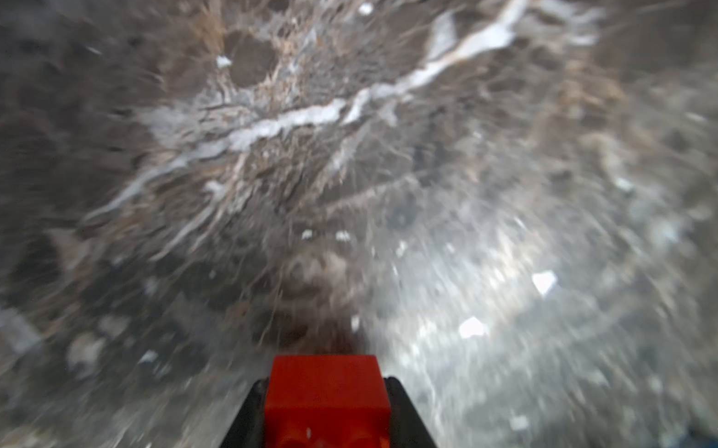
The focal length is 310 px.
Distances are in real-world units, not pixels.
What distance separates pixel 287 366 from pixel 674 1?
15.4cm

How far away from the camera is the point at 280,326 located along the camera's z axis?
107 millimetres

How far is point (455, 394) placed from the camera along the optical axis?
0.119 meters

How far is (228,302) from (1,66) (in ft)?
0.330

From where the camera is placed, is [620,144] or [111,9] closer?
[111,9]

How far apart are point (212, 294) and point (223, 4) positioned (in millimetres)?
87

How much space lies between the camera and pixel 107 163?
0.091 metres

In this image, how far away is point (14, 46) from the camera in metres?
0.082

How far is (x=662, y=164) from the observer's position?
0.371 feet

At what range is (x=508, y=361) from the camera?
11.9cm

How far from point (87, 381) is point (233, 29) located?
126 mm

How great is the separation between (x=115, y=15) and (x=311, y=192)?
0.079m

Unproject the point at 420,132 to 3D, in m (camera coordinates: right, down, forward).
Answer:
(0.019, -0.028, 0.102)

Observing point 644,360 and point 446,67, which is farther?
point 644,360

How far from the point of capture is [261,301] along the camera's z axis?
4.11 inches

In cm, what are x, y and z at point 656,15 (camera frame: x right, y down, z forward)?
(8.9, -5.9, 10.5)

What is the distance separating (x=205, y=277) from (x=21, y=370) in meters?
0.077

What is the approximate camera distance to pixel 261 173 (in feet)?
0.320

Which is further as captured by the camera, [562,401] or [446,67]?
[562,401]

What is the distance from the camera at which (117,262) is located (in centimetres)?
9.6

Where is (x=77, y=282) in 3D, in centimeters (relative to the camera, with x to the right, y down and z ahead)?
(-9.8, 1.9, 9.6)
